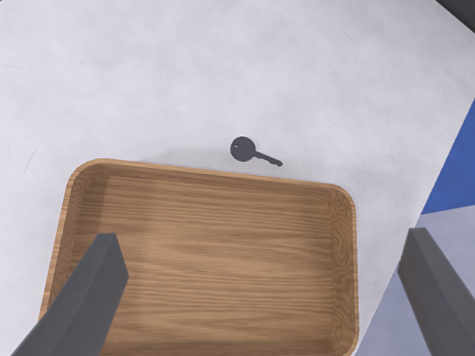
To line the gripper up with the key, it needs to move 1.6 centimetres to the left.
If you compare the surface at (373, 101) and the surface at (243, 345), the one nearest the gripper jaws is the surface at (243, 345).
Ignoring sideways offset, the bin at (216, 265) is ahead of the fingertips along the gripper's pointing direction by 18.6 centimetres.
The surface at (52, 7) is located 41.6 centimetres from the end effector's fingertips.
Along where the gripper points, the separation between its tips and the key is 28.1 centimetres.
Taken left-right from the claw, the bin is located 4.7 centimetres to the left.
